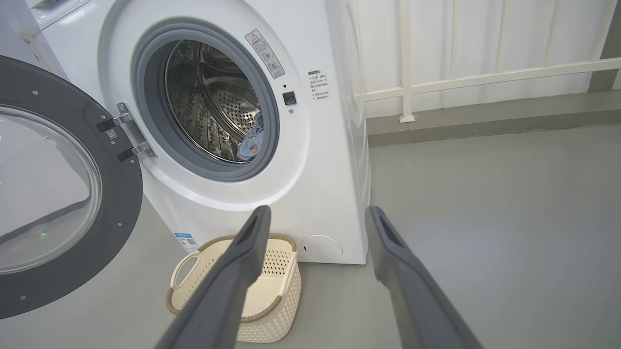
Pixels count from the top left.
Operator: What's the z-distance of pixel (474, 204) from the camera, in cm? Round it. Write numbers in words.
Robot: seventy-two centimetres
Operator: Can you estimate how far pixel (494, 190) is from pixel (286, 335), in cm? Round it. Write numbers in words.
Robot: seventy-six centimetres
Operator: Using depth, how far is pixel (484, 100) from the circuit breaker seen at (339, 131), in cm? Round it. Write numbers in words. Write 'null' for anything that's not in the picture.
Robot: null
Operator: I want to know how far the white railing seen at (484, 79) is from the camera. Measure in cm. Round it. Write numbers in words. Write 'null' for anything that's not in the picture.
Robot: one hundred one centimetres
